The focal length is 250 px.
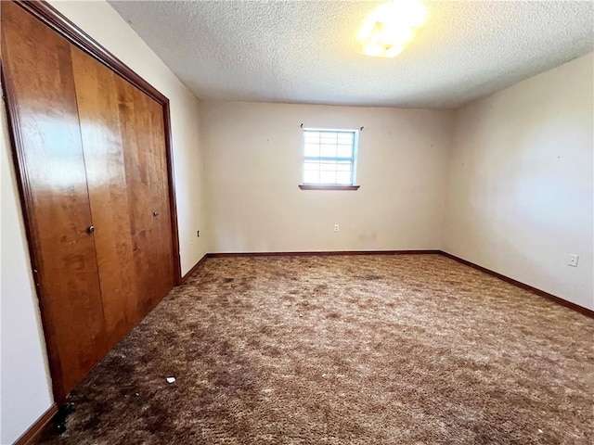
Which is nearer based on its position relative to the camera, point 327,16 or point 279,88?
point 327,16

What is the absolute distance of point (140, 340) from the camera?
5.93 ft

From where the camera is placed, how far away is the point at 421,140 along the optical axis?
393cm

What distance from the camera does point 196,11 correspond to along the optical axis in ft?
5.51

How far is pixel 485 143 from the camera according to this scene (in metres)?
3.31

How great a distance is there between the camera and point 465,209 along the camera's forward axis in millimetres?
3688

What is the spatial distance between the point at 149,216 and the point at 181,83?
67.8 inches

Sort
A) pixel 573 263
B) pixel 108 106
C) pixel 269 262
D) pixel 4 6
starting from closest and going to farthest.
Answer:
1. pixel 4 6
2. pixel 108 106
3. pixel 573 263
4. pixel 269 262

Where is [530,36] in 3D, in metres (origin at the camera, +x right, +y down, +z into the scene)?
(1.81, -1.45, 1.93)

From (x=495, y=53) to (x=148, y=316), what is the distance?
149 inches

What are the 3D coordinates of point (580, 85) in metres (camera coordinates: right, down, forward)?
(2.60, -1.25, 2.27)

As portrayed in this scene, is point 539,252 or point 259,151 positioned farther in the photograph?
point 259,151

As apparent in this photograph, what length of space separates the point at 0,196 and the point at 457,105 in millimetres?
4716

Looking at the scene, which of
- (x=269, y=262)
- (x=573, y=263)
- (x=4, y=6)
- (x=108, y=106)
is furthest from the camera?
(x=269, y=262)

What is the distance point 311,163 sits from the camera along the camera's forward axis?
394 cm

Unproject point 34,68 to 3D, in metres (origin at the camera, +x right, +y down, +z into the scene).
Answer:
(-1.18, -0.70, 1.12)

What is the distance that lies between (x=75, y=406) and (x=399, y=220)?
162 inches

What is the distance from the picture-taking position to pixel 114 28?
1677 millimetres

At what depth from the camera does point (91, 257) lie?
1479 millimetres

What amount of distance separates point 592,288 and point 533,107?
1903 millimetres

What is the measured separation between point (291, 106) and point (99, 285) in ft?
10.6

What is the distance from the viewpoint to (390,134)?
12.7ft

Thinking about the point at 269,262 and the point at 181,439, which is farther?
the point at 269,262
